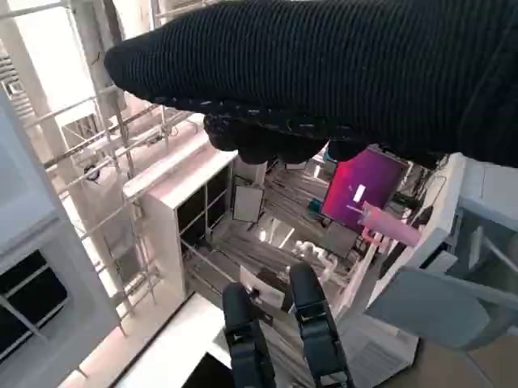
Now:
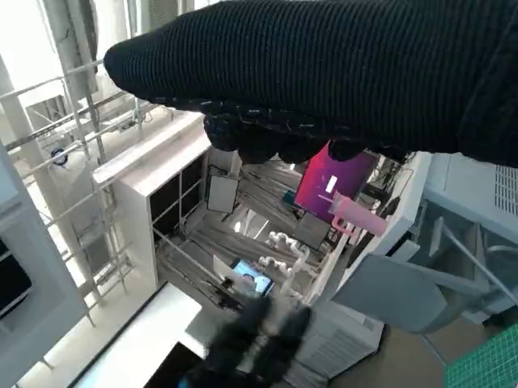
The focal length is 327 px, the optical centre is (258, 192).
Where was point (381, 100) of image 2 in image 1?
on the gripper
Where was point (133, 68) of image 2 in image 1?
on the gripper
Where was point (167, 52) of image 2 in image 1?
on the gripper
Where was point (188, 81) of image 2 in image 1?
on the gripper
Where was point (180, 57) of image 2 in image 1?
on the gripper
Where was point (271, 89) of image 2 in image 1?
on the gripper
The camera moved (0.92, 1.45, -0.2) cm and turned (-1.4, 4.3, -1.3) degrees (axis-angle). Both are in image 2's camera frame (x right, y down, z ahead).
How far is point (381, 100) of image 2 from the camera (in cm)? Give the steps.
Same point in image 1: it moves with the camera, so can't triangulate
Depth ~ 6.3 cm
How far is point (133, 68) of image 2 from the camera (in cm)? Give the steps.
Same point in image 1: it moves with the camera, so can't triangulate
Depth ~ 8.3 cm
